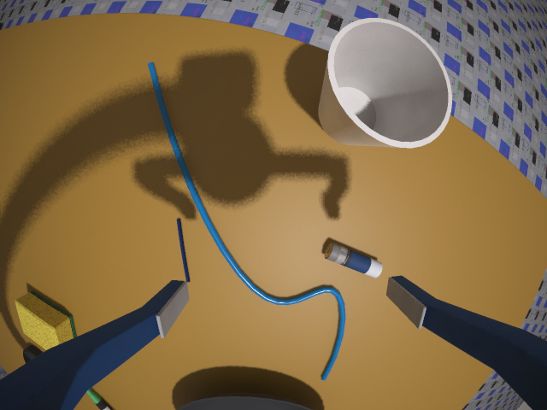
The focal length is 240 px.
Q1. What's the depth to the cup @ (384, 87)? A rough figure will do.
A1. 154 mm

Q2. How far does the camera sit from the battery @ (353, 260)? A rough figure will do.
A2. 183 mm

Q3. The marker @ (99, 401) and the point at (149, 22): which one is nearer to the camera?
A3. the point at (149, 22)

